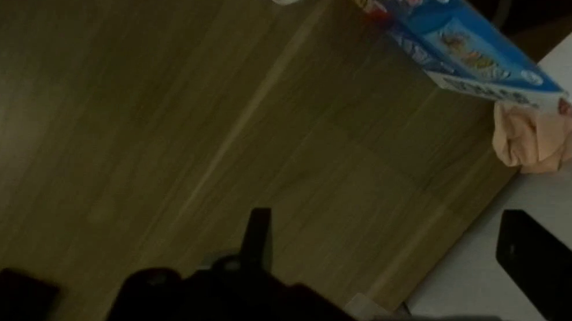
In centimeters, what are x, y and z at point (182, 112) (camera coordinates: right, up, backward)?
(-11.2, 5.3, -46.9)

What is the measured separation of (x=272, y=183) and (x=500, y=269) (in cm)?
29.4

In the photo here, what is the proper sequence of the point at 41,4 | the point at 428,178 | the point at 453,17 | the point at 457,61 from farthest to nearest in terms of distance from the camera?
1. the point at 428,178
2. the point at 41,4
3. the point at 457,61
4. the point at 453,17

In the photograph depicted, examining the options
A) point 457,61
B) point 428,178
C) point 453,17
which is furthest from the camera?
point 428,178

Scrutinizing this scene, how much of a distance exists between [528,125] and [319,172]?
0.252 metres

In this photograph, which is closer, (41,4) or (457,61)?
(457,61)

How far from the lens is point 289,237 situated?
0.535 meters

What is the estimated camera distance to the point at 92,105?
459 mm

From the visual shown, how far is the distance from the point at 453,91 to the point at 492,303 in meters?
0.254

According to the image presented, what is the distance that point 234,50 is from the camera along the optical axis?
453 millimetres

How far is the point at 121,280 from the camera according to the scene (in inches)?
20.94

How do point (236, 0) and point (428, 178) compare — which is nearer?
point (236, 0)

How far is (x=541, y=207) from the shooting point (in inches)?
19.73

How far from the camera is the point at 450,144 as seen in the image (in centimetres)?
51.4

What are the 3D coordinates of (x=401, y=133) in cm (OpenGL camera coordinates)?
(13.9, 3.3, -50.2)

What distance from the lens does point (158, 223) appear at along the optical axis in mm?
510

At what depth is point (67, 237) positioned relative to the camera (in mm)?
505

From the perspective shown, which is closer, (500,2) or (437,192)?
(500,2)

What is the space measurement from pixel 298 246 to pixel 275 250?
0.031 metres

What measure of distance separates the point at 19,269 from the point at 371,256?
0.427 metres

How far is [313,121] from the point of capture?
0.487 meters

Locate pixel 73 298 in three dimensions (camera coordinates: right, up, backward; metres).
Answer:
(-0.261, -0.170, -0.534)

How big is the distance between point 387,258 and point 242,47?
32.8 cm
